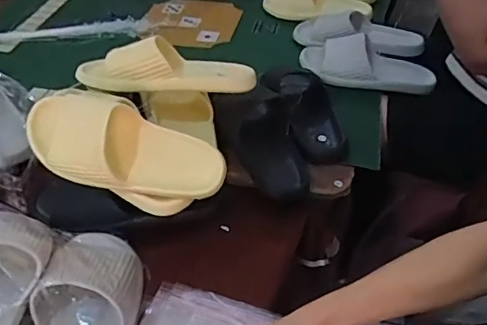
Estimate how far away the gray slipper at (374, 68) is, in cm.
94.3
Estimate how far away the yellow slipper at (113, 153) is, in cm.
62.5
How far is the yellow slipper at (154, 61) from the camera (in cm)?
70.1
